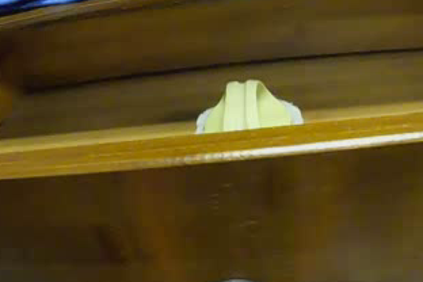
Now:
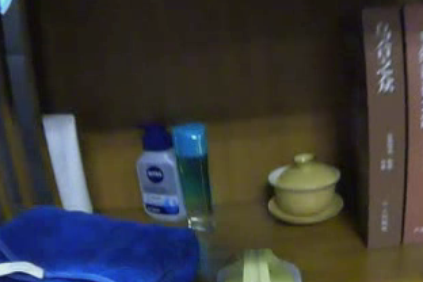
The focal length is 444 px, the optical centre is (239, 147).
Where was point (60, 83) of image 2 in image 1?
out of view
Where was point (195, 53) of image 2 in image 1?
out of view
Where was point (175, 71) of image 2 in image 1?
out of view
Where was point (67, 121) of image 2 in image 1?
out of view
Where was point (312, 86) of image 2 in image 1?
out of view
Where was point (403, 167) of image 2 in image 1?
out of view
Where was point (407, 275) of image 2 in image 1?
out of view
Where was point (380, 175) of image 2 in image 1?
out of view
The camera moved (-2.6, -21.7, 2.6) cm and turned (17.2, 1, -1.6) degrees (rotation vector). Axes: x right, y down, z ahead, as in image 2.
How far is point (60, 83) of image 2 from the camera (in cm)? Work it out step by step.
Same point in image 1: out of view, so can't triangulate
Estimated depth ≈ 54.9 cm
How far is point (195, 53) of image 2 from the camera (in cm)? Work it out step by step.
Same point in image 1: out of view, so can't triangulate
Estimated depth ≈ 53.7 cm
